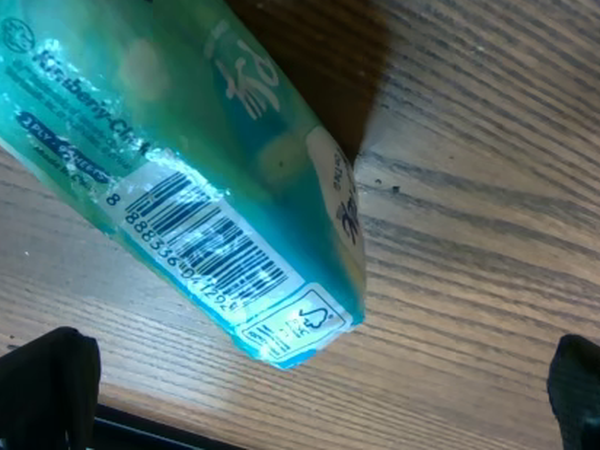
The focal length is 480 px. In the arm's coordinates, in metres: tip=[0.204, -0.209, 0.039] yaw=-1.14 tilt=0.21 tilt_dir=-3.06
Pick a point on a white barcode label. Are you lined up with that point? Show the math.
White barcode label: pixel (165, 207)
Where the gripper would land: (327, 201)
Error right in the picture ≈ -0.022 m
Error up in the picture ≈ 0.039 m
Picture right, in the arm's axes = (cos(yaw), sin(yaw)) = (cos(-1.14), sin(-1.14)) = (0.418, -0.909)
Picture up, in the arm's axes = (-sin(yaw), cos(yaw)) = (0.909, 0.418)
Move = error right × picture right + error up × picture up = -0.022 × (0.418, -0.909) + 0.039 × (0.909, 0.418) = (0.026, 0.036) m
New position = tip + move = (0.204, -0.209) + (0.026, 0.036) = (0.230, -0.173) m
Distance to move = √(0.026² + 0.036²) = 0.044 m
Lined up (within 0.02 m)? 0.044 ≥ 0.02, so no
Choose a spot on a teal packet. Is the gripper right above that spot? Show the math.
Teal packet: pixel (107, 70)
Where the gripper would land: (327, 201)
Error right in the picture ≈ -0.027 m
Error up in the picture ≈ 0.059 m
Picture right, in the arm's axes = (cos(yaw), sin(yaw)) = (cos(-1.14), sin(-1.14)) = (0.418, -0.909)
Picture up, in the arm's axes = (-sin(yaw), cos(yaw)) = (0.909, 0.418)
Move = error right × picture right + error up × picture up = -0.027 × (0.418, -0.909) + 0.059 × (0.909, 0.418) = (0.042, 0.049) m
New position = tip + move = (0.204, -0.209) + (0.042, 0.049) = (0.246, -0.160) m
Distance to move = √(0.042² + 0.049²) = 0.065 m
Lined up (within 0.02 m)? 0.065 ≥ 0.02, so no
